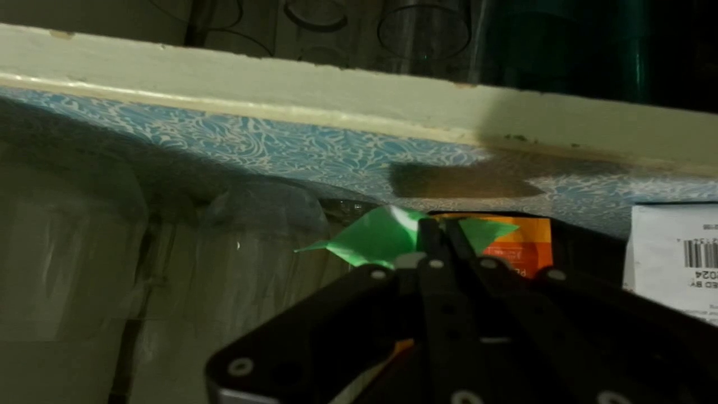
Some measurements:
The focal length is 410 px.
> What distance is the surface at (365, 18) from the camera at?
The distance between the lens and the surface at (365, 18) is 40.2 cm.
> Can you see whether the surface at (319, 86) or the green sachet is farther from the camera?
Between the surface at (319, 86) and the green sachet, the one lying at greater depth is the green sachet.
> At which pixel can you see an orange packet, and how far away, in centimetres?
(524, 247), 29.0 cm
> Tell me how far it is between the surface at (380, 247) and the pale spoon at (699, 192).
I don't see the pale spoon anywhere in the frame.
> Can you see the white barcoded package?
Yes.
